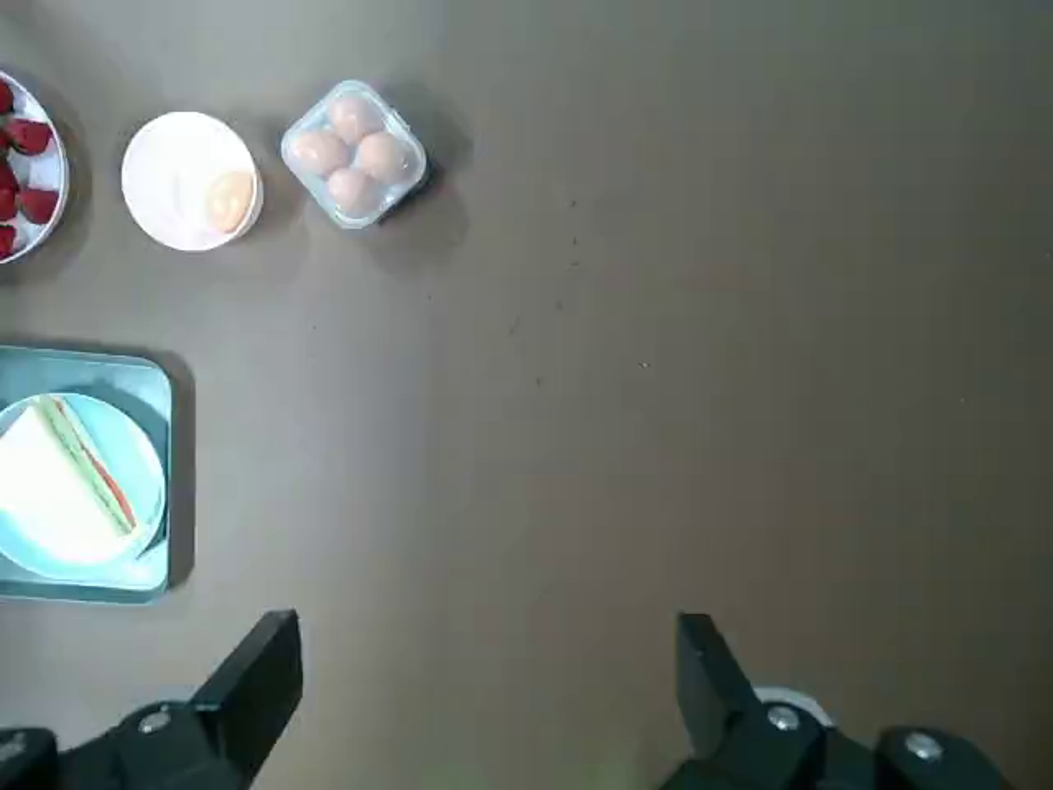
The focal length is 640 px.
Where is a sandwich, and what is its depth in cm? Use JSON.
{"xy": [60, 494], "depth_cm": 56.9}
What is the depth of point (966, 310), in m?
0.615
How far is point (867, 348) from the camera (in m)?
0.620
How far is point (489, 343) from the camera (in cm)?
61.8
